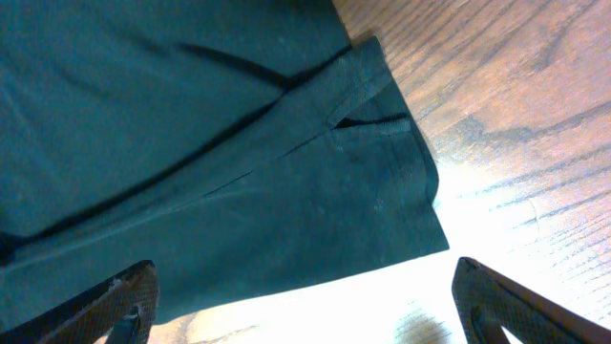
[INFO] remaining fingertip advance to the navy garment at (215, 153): 14.7 cm
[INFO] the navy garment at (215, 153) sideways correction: left 6.7 cm
